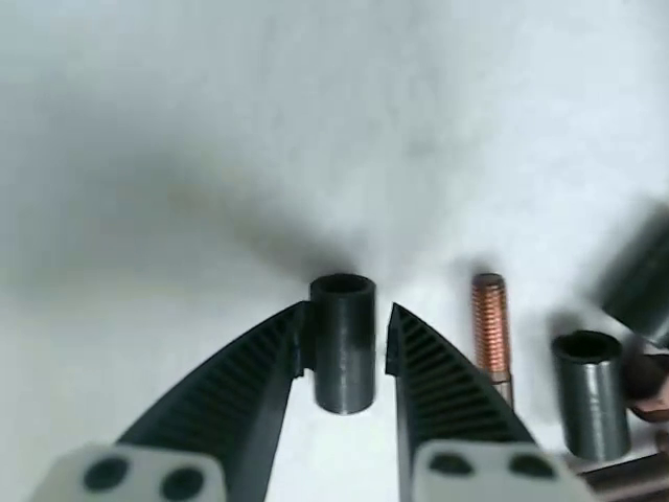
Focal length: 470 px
Less than 0.1 m from the camera: is that where the copper bolt @ (490, 324) is? (Y/N) N
What's the z-distance of the black sleeve @ (344, 360) from the camera? roughly 0.12 m
Tell me how far into the scene the spot at pixel (320, 371) sits, measured from the camera. roughly 0.13 m
Which has the lower depth value, the spot at pixel (85, 298) or the spot at pixel (319, 87)? the spot at pixel (319, 87)
Where along the depth axis is the spot at pixel (420, 243), counting from the camera? roughly 0.14 m
